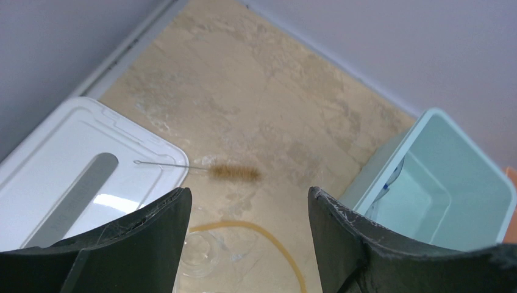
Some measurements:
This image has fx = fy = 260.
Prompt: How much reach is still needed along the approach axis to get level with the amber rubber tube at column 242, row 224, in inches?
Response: about 4.7 in

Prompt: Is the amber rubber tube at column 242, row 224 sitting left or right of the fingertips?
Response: left

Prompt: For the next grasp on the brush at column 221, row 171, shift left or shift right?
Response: left

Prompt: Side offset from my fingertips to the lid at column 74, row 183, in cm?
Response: left: 26.0 cm

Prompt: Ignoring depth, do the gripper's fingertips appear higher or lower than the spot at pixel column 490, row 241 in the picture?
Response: higher

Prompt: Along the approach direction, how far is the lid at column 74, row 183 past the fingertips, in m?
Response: about 0.132 m

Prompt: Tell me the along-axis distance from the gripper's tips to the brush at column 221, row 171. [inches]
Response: about 7.7 in

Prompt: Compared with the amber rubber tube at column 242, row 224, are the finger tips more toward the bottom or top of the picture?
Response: top

